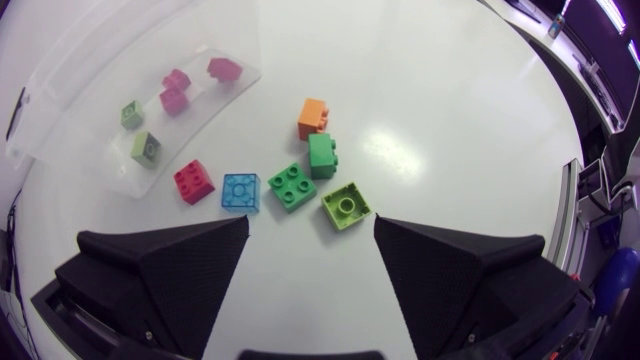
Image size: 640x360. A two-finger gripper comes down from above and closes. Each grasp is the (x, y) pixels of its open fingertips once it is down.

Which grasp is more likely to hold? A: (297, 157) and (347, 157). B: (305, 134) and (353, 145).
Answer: A

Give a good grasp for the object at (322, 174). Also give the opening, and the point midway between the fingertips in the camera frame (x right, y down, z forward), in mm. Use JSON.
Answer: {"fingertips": [[297, 154], [347, 168]], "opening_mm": 49, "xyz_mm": [11, -2, 216]}

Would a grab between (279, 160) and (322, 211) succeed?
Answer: No

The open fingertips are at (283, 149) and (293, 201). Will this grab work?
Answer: No

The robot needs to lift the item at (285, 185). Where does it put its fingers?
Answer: [[284, 165], [301, 216]]

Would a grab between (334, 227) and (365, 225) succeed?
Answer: No

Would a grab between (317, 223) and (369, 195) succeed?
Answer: Yes

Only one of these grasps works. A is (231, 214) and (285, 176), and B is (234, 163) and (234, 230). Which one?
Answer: B

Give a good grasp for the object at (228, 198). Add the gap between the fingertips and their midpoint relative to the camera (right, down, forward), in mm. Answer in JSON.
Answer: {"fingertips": [[240, 162], [247, 231]], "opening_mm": 69, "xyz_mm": [-64, 30, 206]}

